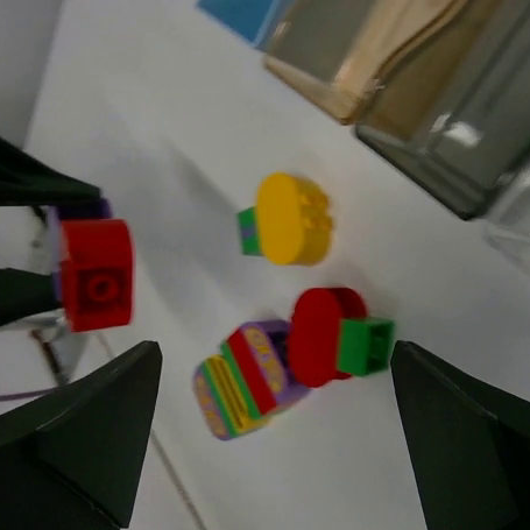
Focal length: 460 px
Measured from the fingertips, the blue bin at <254, 20> is 21.1 cm away.
The left/right gap between the gripper fingers and the yellow oval lego at <295, 224> measures 1.1 cm to the right.
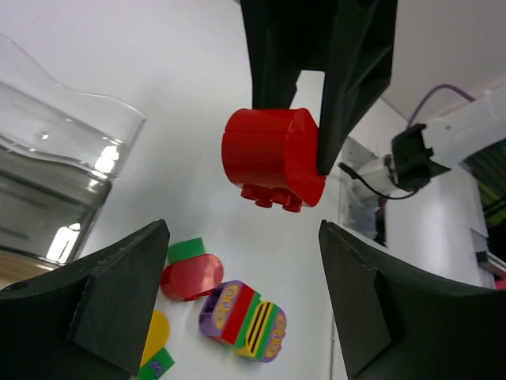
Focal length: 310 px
Measured from the fingertips, the green brick at <182, 251> is 19.6 cm away.
